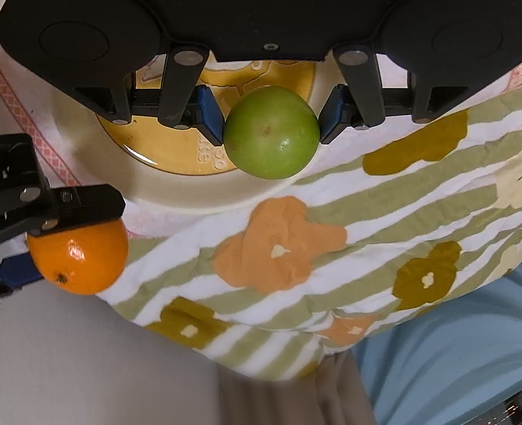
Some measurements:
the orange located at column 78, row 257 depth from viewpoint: 11.2 cm
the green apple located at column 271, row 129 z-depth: 12.5 cm
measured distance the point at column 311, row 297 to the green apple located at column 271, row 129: 61.8 cm
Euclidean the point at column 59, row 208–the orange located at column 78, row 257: 3.4 cm
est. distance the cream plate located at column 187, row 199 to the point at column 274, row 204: 30.9 cm
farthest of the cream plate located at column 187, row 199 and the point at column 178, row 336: the point at column 178, row 336
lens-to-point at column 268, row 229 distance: 54.1 cm
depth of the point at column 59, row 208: 8.9 cm
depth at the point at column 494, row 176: 51.7 cm
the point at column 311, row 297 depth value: 67.6 cm
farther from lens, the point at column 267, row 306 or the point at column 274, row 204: the point at column 267, row 306
